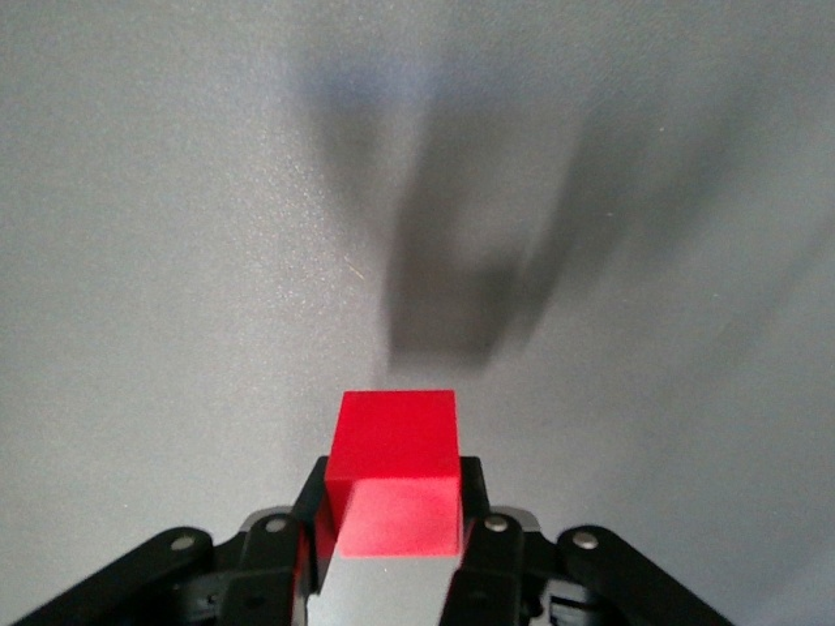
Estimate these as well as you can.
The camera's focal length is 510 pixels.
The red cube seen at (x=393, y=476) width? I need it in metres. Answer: Approx. 0.033 metres.
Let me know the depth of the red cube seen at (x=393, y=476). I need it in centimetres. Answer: Approx. 12.4 centimetres.
